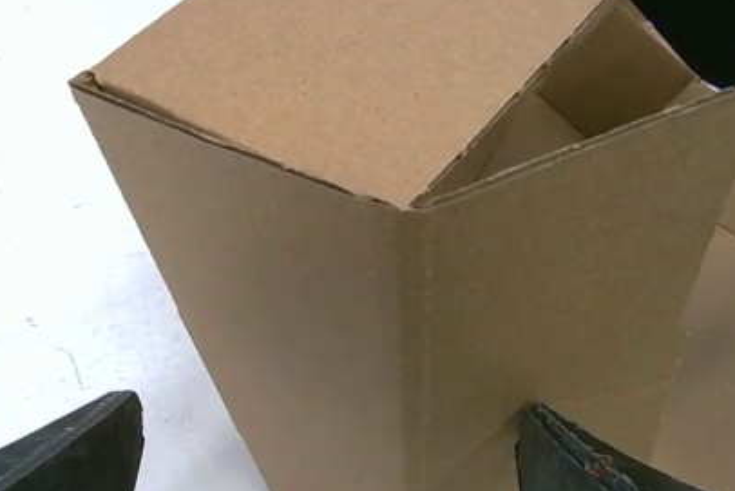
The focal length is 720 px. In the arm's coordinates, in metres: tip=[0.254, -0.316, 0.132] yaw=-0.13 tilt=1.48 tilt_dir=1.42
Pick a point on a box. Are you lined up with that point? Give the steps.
Box: pixel (411, 162)
Spot straight below the gripper: (325, 414)
Offset right in the picture: about 0.000 m
Offset up in the picture: about 0.010 m
Picture right, in the arm's axes = (cos(yaw), sin(yaw)) = (cos(-0.13), sin(-0.13)) = (0.992, -0.130)
Picture up, in the arm's axes = (-sin(yaw), cos(yaw)) = (0.130, 0.992)
Move = offset right * picture right + offset up * picture up = 0.000 * (0.992, -0.130) + 0.010 * (0.130, 0.992) = (0.001, 0.010) m
Goal = tip + move = (0.254, -0.316) + (0.001, 0.010) = (0.255, -0.306) m
Length of the move = sqrt(0.001^2 + 0.010^2) = 0.010 m
Lined up (within 0.02 m)? 0.010 < 0.02, so yes
